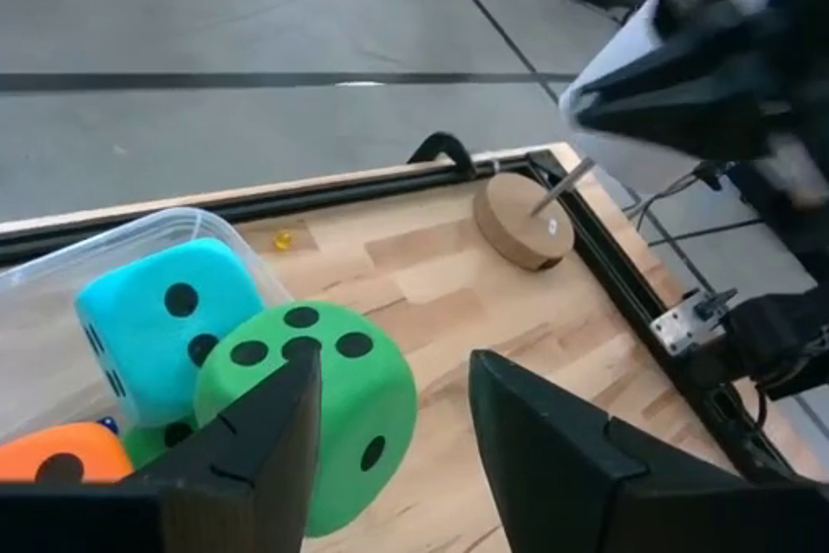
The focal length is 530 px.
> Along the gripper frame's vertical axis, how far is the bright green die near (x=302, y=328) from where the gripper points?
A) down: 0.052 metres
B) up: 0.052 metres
A
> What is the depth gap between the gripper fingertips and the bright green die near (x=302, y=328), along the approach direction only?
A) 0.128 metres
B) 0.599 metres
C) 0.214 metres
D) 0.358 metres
A
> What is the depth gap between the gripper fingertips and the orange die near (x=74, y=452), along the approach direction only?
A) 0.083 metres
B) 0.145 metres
A
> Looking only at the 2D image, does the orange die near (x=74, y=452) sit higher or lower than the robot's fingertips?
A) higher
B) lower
B
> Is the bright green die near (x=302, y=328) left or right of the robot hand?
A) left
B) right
A
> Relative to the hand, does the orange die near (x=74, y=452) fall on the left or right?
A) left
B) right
A
